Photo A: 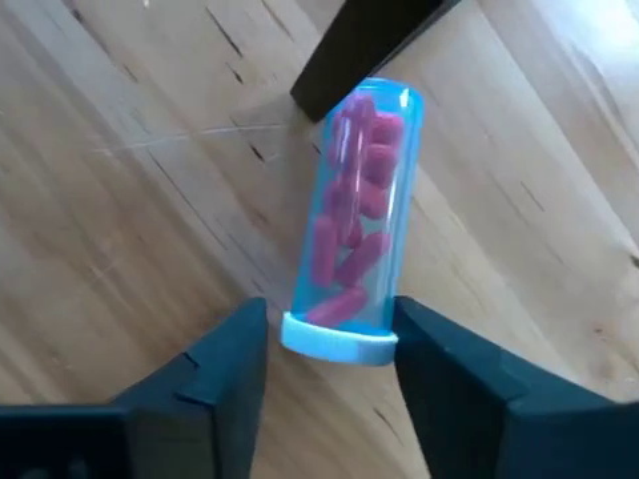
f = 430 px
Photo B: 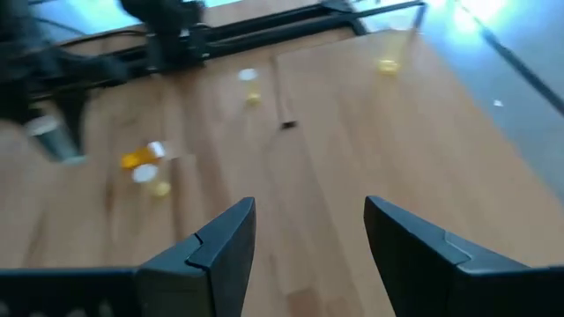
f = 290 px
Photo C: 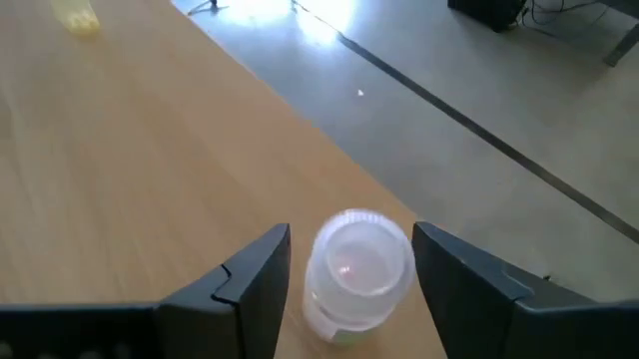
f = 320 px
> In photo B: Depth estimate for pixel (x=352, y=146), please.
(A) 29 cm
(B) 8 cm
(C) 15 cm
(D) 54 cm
(A)
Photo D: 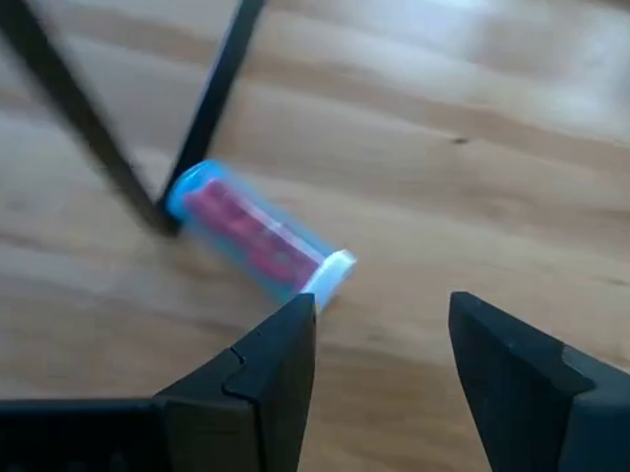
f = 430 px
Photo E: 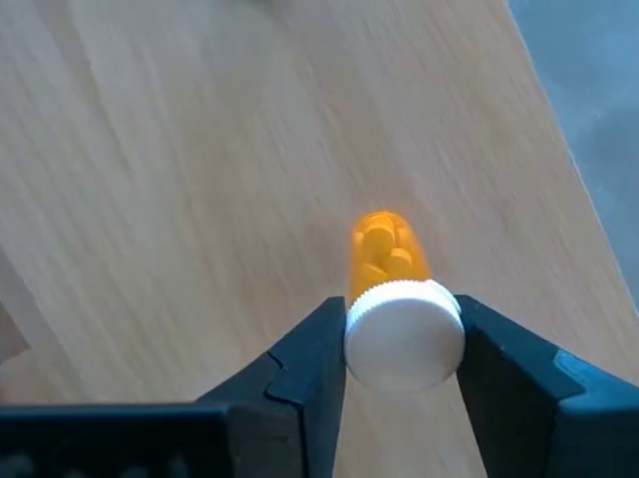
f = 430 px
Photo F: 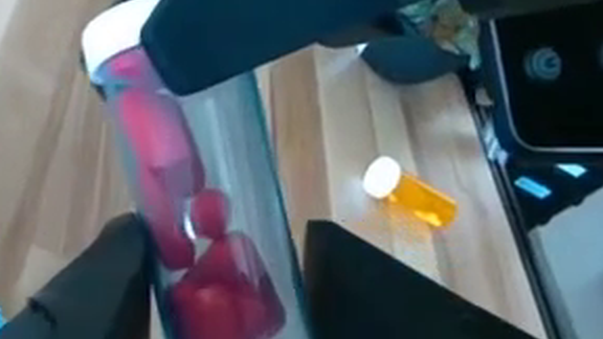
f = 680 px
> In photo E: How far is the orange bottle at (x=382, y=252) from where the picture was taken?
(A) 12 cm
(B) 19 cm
(A)
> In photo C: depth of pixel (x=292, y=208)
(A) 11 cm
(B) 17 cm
(B)
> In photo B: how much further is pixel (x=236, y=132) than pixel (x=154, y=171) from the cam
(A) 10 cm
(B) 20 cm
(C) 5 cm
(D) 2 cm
(A)
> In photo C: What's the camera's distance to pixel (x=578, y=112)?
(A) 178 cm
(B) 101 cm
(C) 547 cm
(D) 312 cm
(A)
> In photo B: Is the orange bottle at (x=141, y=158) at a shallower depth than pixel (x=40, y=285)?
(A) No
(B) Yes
(A)
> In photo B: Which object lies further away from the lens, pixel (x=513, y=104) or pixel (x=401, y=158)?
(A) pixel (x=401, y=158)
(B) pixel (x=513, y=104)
(B)
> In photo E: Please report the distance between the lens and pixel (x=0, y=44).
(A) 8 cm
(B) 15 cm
(B)
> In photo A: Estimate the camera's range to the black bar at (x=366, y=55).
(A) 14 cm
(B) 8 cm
(B)
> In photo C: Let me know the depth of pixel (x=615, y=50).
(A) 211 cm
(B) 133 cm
(A)
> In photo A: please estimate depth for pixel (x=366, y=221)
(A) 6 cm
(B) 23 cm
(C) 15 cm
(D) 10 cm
(D)
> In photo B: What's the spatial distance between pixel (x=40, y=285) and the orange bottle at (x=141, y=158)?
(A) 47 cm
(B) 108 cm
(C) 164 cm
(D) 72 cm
(A)
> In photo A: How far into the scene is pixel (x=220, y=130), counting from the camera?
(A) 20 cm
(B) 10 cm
(B)
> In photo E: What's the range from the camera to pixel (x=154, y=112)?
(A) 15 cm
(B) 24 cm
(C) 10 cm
(A)
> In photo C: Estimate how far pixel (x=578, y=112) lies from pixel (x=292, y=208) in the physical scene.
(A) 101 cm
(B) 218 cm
(B)
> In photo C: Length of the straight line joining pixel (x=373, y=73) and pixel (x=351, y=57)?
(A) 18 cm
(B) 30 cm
(A)
